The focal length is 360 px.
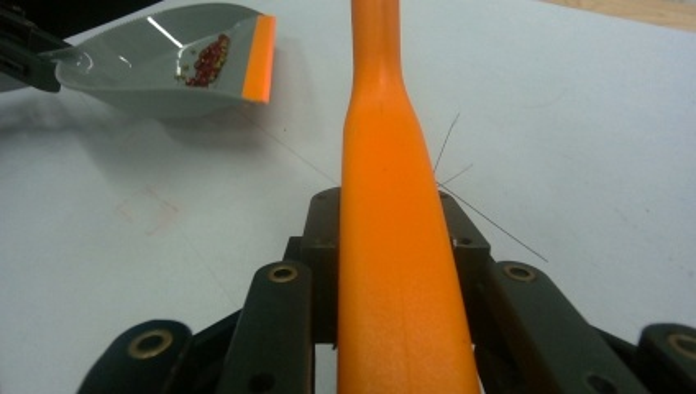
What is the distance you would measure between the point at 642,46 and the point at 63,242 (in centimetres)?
45.1

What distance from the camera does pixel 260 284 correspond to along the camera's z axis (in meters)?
0.068

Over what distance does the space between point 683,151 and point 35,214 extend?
0.428m

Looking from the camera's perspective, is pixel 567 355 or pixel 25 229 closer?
pixel 567 355

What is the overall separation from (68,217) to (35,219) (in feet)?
0.083

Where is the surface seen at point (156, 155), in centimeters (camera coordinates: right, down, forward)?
(-14.9, -3.2, 27.8)

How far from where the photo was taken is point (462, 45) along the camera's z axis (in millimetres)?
321

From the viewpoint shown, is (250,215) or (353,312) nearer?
(353,312)

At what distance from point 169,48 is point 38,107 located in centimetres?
14.1

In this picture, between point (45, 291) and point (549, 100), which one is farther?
point (549, 100)

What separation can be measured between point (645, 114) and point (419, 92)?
15.2cm

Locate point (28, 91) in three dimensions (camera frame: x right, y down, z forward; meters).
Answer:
(-0.333, -0.110, 0.371)

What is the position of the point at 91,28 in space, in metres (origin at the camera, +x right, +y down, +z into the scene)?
(-0.371, -0.243, 0.512)

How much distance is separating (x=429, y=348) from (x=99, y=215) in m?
0.260

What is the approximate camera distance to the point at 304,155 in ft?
0.837

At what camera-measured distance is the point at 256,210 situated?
227 millimetres

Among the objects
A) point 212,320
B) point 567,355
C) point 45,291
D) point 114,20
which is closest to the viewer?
point 567,355

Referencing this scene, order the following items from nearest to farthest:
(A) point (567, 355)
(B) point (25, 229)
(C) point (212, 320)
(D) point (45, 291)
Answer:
(A) point (567, 355), (C) point (212, 320), (D) point (45, 291), (B) point (25, 229)

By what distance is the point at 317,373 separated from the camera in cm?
15.8

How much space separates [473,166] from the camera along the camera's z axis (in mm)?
226

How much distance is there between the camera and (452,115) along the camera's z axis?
0.260 meters

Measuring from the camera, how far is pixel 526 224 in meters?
0.195

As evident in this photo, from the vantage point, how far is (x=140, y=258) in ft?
0.706
